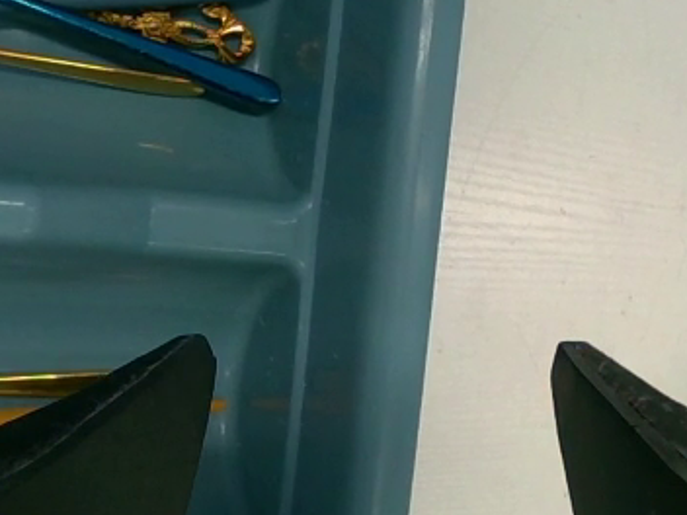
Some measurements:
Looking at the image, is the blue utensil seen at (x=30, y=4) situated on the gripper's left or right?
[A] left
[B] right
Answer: A
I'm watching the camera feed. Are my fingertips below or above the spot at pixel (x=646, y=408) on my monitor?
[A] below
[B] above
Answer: B
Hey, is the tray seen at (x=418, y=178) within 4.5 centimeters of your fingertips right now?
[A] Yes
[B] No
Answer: B
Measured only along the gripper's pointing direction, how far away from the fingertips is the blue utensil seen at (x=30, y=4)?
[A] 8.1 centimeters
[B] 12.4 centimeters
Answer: B
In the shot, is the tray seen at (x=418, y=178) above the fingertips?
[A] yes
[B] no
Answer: A
